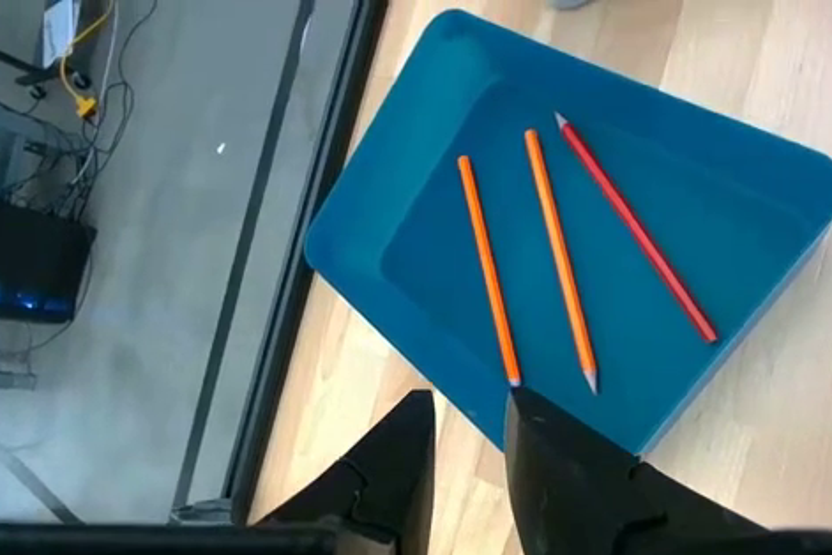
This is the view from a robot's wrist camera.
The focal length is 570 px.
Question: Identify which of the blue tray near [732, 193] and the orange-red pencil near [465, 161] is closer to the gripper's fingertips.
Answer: blue tray

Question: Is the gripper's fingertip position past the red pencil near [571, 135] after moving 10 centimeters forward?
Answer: no

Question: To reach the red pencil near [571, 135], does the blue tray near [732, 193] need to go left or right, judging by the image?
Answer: left

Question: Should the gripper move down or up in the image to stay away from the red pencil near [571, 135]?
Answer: down

